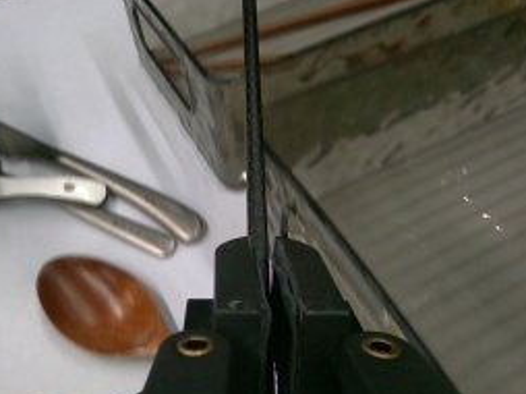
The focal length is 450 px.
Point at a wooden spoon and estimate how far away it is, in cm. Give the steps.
Pixel: (96, 301)
Edges: (83, 346), (121, 270)
Apparent size = √((121 − 83)² + (346 − 270)²) = 85 px
Real size ≈ 3.9 cm
Depth = focal length × real size / apparent size = 450 × 3.9 / 85 = 20.6 cm
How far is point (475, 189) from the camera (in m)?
0.240
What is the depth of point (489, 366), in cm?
19.0
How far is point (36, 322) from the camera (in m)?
0.226
